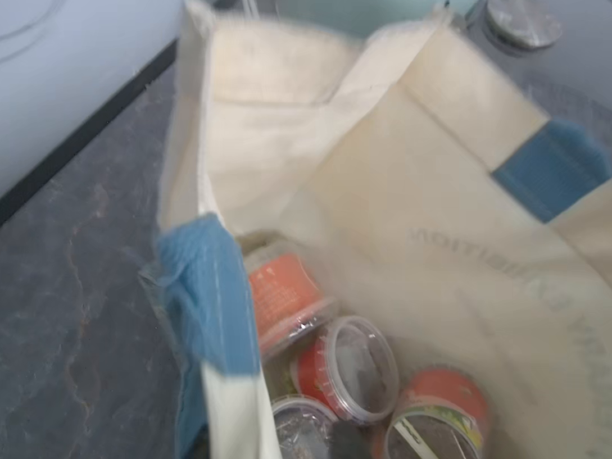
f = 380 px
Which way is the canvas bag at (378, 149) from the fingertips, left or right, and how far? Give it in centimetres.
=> right 6.7 centimetres
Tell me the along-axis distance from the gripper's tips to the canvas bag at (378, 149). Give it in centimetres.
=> 17.8 centimetres
